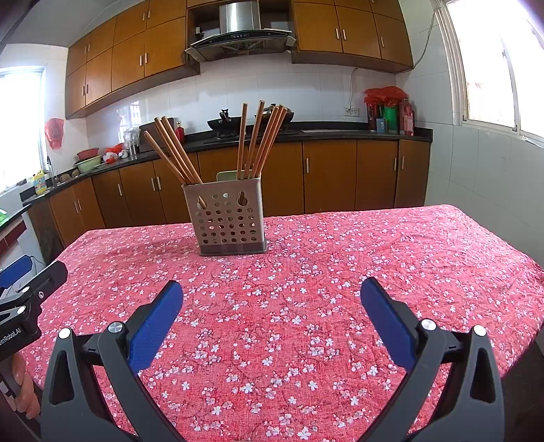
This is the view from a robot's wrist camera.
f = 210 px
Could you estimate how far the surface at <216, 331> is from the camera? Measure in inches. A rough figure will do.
The surface at <216, 331> sits about 9 inches away.

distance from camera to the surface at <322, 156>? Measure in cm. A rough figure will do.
I'd say 147 centimeters.

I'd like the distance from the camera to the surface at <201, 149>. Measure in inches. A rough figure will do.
Its depth is about 56 inches.

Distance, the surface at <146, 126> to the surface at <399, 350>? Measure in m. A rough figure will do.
About 2.38 meters.

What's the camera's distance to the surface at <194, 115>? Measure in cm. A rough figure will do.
Approximately 181 centimeters.

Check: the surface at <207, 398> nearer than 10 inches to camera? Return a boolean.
true

